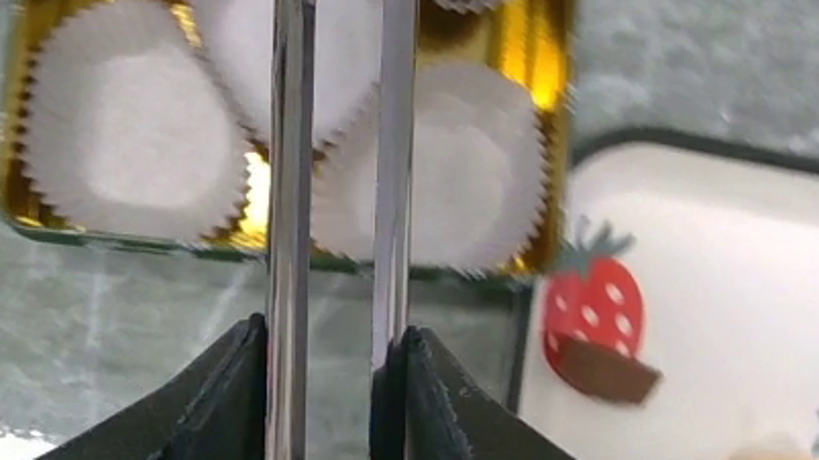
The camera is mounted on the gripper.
From the hand's current position, the gold tin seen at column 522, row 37 is to the right.
The lateral offset of the strawberry tray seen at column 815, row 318 from the gripper fingertips is 17.9 centimeters right.
For the fingertips to be even with the strawberry tray, the arm must advance 9.6 centimeters.
